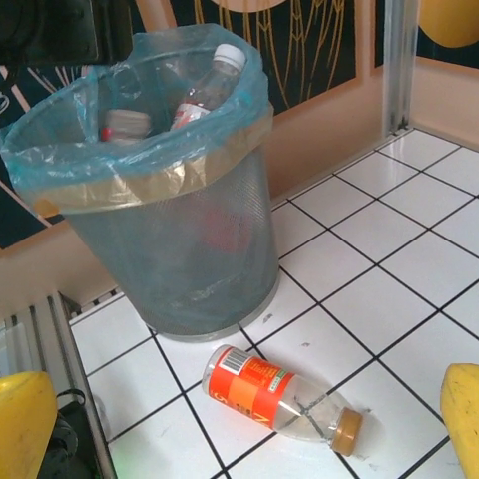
### How wide is the red-labelled bottle, for grasping purposes?
2.2 in

### How long is the red-labelled bottle physically?
7.1 in

### What's the distance from my viewpoint to the bin?
15.2 in

